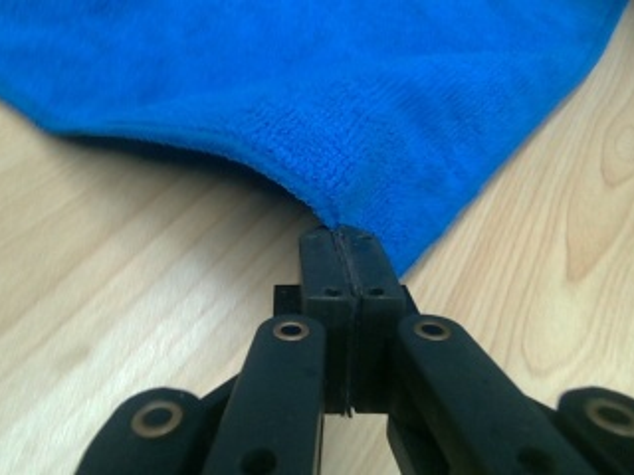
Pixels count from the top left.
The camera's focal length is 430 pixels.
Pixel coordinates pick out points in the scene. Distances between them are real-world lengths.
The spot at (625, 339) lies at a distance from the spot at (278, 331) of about 0.151 m.
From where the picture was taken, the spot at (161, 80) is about 0.158 m away.
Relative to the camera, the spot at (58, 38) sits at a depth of 0.155 m.
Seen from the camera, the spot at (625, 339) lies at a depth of 0.163 m.
